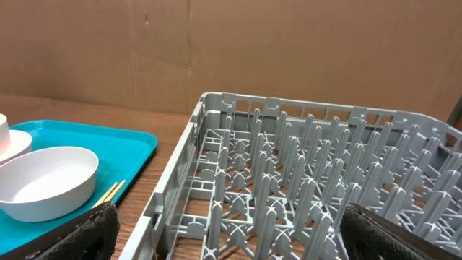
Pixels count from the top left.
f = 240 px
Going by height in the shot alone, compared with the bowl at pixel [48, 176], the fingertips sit lower.
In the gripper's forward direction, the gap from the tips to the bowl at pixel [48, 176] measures 21.2 centimeters.
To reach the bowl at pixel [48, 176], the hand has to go left.
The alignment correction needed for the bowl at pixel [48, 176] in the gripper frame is 27.1 centimeters to the left and 13.8 centimeters down.
